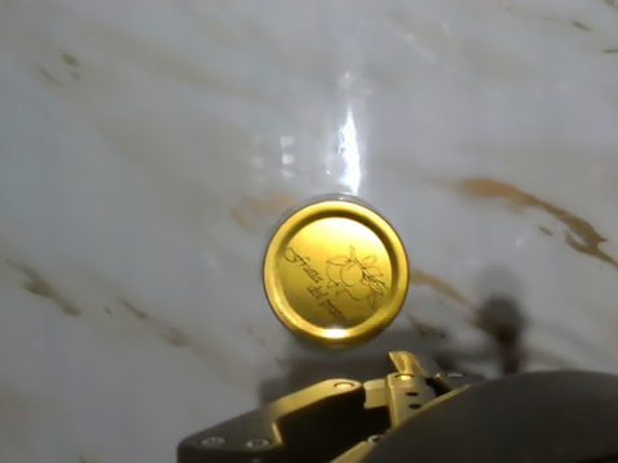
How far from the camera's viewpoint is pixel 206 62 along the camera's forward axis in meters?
0.369

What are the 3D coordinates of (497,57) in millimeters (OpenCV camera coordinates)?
(118, -109, 365)

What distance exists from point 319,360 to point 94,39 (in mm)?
248

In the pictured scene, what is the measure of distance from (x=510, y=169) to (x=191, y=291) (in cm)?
21.4

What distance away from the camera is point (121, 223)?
1.211 feet

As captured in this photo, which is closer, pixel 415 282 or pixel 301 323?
pixel 301 323

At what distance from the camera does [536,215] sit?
0.363 meters

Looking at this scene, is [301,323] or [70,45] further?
[70,45]

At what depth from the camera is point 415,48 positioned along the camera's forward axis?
36.6 cm

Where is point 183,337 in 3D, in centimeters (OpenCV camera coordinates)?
(-7.9, 6.7, 36.7)

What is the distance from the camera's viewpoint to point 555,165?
1.192ft

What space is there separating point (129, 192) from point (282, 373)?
15.0cm

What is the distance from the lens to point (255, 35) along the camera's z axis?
369 mm

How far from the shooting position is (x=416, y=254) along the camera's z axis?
1.195 ft

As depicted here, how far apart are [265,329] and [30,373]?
151mm

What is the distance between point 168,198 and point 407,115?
160 millimetres

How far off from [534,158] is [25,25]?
0.332 m

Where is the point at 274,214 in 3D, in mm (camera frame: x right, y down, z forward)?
(-22, -11, 367)

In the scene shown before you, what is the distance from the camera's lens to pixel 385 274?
275mm

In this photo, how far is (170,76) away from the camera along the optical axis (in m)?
0.370
